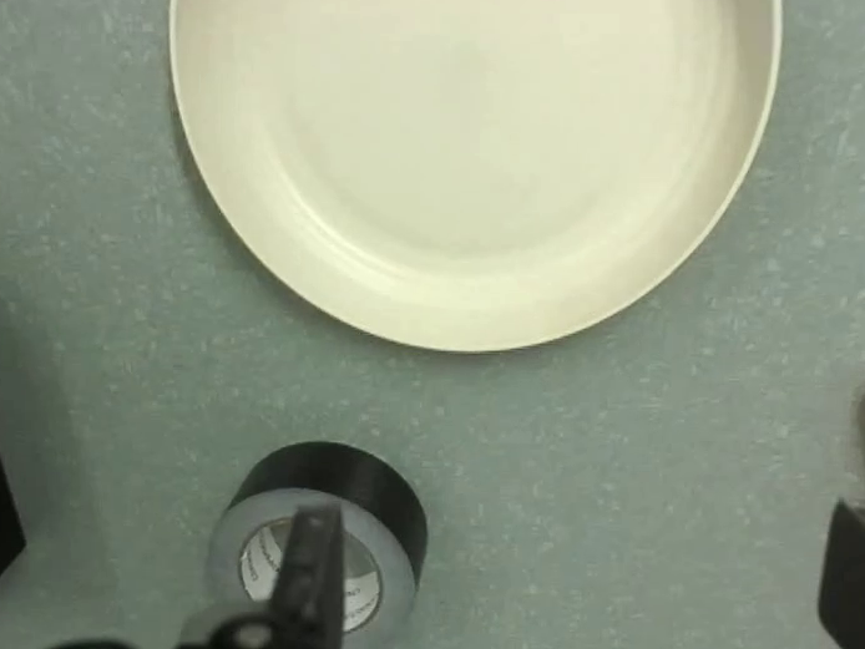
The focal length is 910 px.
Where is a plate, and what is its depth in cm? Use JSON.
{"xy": [475, 133], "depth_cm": 41.8}
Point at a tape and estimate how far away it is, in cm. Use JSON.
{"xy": [319, 473], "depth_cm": 48.6}
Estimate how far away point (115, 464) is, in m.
0.549
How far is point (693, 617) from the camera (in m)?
0.531
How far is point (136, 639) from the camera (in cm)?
61.7
